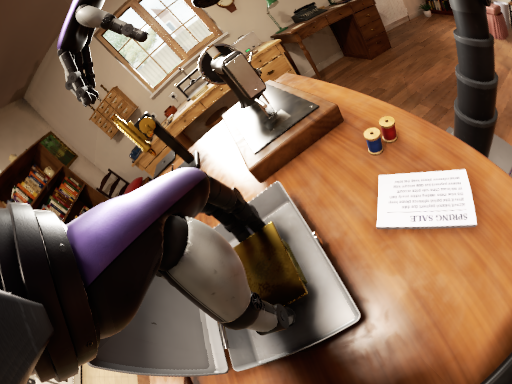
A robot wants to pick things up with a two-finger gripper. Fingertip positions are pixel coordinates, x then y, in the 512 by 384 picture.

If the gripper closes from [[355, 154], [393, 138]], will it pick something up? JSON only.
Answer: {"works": false, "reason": "blocked"}

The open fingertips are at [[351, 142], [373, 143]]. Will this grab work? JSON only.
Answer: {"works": false, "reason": "finger_hits_object"}

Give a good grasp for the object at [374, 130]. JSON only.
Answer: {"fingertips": [[363, 146], [387, 146]]}

